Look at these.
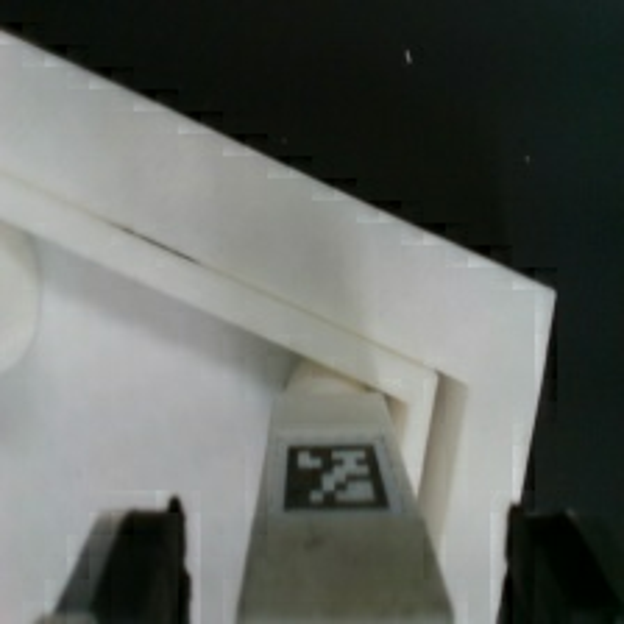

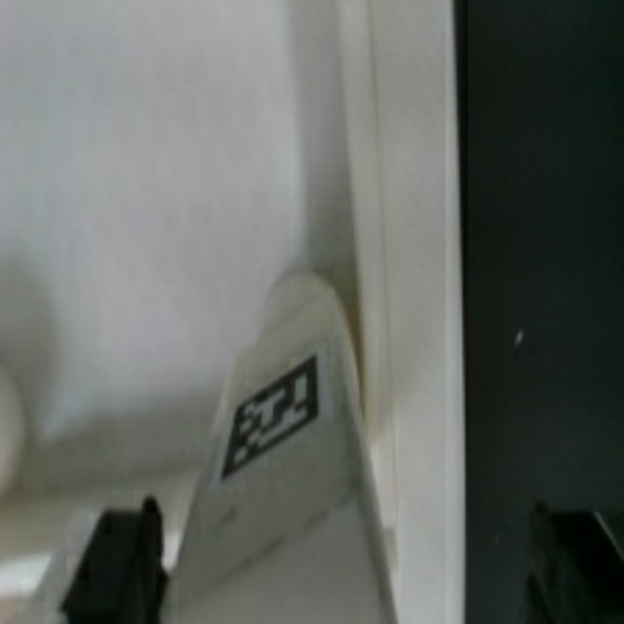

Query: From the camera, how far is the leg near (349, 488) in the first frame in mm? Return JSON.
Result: {"answer_mm": 76}
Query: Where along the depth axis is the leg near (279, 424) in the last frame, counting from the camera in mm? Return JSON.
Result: {"answer_mm": 83}
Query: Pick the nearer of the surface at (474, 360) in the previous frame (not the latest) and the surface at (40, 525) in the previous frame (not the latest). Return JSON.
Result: {"answer": "surface at (474, 360) in the previous frame (not the latest)"}
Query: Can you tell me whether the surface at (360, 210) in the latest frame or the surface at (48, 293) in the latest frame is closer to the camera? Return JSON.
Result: {"answer": "surface at (360, 210) in the latest frame"}
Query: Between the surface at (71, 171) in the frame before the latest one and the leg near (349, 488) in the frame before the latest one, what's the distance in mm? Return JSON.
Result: {"answer_mm": 90}
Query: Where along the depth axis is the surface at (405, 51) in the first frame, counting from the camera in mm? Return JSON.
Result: {"answer_mm": 143}
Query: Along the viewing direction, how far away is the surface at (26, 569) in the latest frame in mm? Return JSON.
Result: {"answer_mm": 142}
